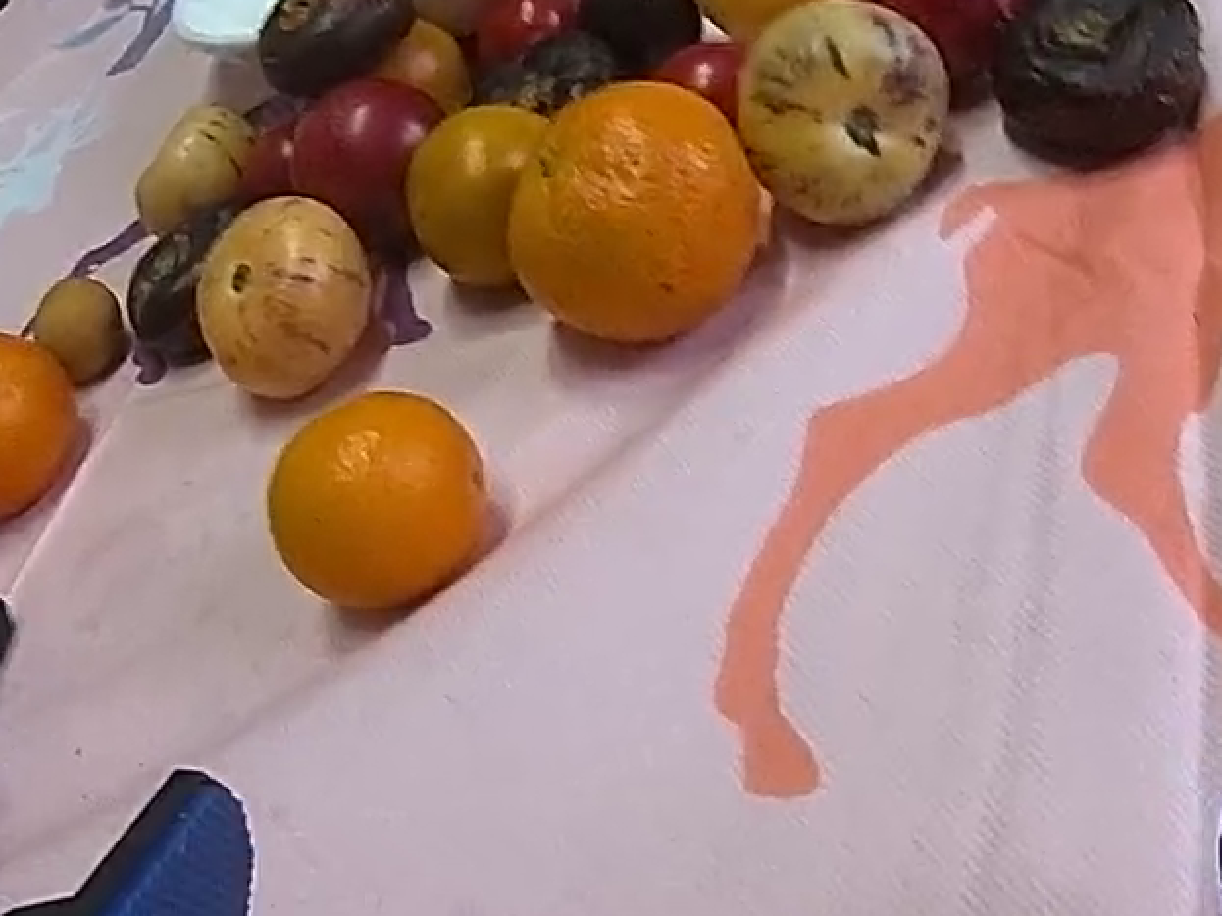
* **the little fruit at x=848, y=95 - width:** 3.7 cm.
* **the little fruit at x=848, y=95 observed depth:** 20.8 cm.
